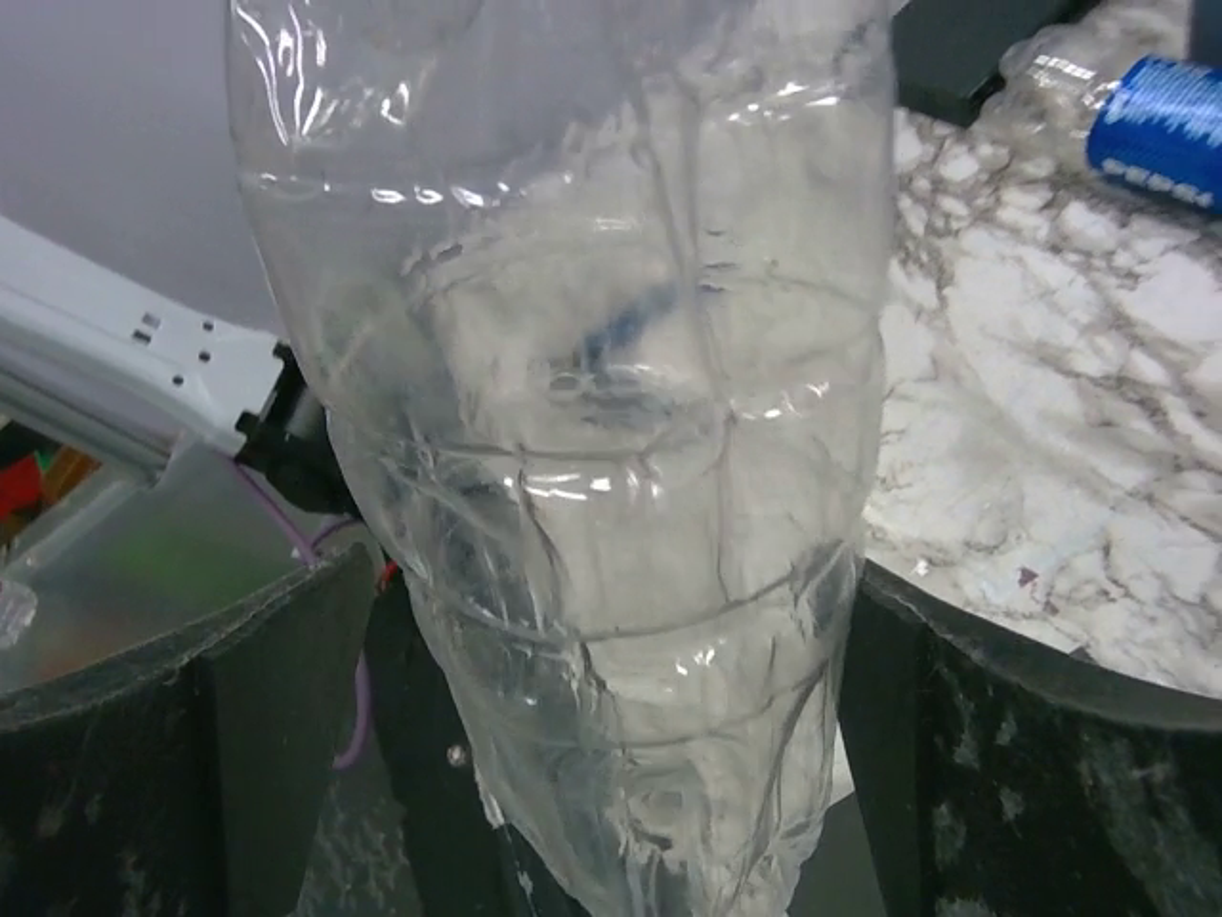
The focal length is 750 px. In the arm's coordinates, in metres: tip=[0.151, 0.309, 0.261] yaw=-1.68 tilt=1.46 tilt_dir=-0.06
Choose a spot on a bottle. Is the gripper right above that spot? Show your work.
Bottle: pixel (1127, 115)
Going straight down, the gripper lands at: (844, 775)
Error right in the image ≈ 0.201 m
Error up in the image ≈ 0.277 m
Image right, in the arm's axes = (cos(yaw), sin(yaw)) = (cos(-1.68), sin(-1.68)) = (-0.109, -0.994)
Image up, in the arm's axes = (-sin(yaw), cos(yaw)) = (0.994, -0.109)
Move = error right × image right + error up × image up = 0.201 × (-0.109, -0.994) + 0.277 × (0.994, -0.109) = (0.253, -0.230) m
Goal = tip + move = (0.151, 0.309) + (0.253, -0.230) = (0.404, 0.079) m
Distance to move = √(0.253² + (-0.230)²) = 0.342 m
Lined up (within 0.02 m)? 0.342 ≥ 0.02, so no
